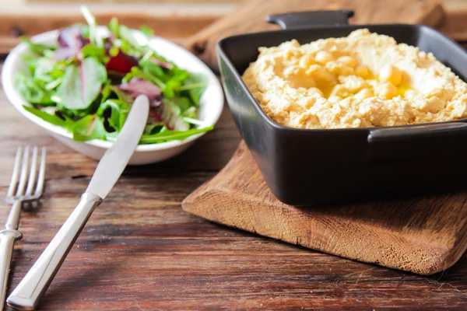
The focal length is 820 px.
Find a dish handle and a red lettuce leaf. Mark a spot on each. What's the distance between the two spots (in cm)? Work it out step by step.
Dish handle: at (310, 19), depth ≈ 66.1 cm
Red lettuce leaf: at (156, 103), depth ≈ 65.2 cm
Gap in the image plane ≈ 14.2 cm
Depth gap = 66.1 − 65.2 = 0.9 cm
Total distance = √(gap in the image plane² + depth gap²) = √(14.2² + 0.9²) = 14.2 cm
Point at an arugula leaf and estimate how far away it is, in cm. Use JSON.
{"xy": [172, 135], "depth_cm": 61.2}
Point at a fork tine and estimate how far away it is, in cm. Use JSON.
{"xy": [23, 172], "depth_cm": 61.1}
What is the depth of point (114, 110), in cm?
63.4
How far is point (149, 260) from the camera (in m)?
0.55
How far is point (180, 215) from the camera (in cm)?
58.9
